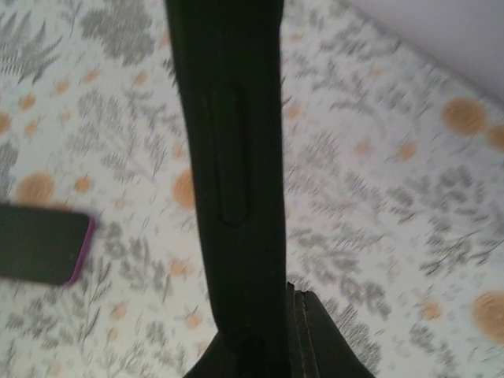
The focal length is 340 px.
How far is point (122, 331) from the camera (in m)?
0.289
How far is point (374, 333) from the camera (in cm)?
26.8
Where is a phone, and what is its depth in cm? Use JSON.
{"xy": [13, 242], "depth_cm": 32.0}
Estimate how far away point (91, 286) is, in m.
0.306
